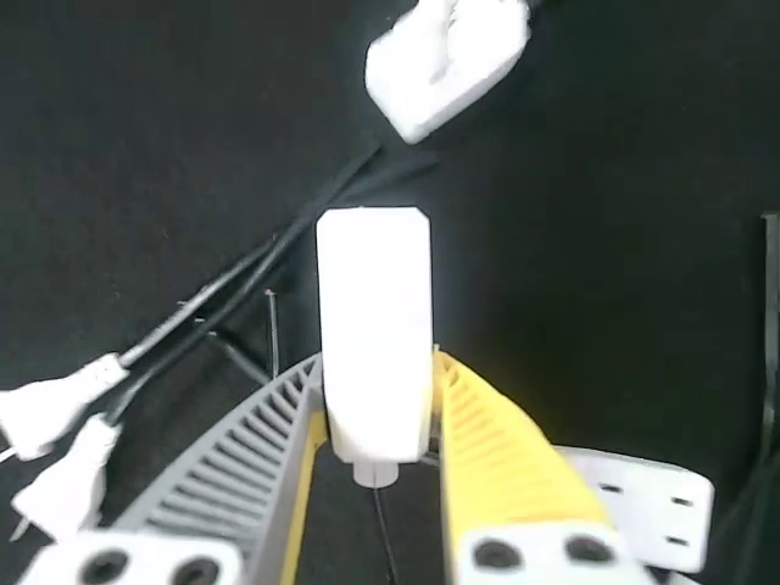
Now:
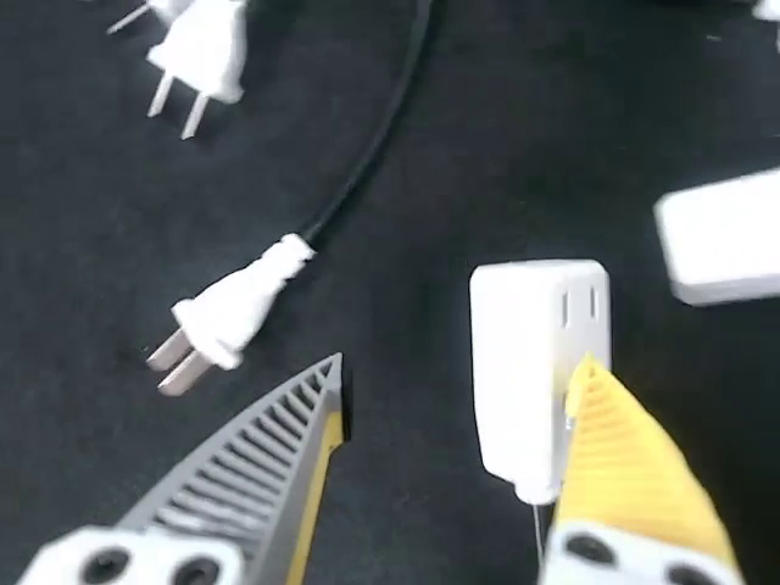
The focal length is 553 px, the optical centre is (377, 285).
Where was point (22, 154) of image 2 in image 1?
out of view
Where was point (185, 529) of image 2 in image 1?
on the gripper
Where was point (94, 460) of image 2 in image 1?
out of view
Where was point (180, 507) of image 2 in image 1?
on the gripper
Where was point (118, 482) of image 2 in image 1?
out of view
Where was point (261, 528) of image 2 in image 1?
on the gripper
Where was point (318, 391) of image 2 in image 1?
on the gripper
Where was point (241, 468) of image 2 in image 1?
on the gripper
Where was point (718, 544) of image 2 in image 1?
on the gripper
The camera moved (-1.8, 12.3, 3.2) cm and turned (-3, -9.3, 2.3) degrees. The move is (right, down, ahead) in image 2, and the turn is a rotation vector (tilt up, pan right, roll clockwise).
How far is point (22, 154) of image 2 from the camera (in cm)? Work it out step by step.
Match in image 1: out of view, so can't triangulate
Depth ≈ 16.9 cm
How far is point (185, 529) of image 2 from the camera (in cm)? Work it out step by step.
Match in image 1: it moves with the camera, so can't triangulate
Depth ≈ 7.9 cm
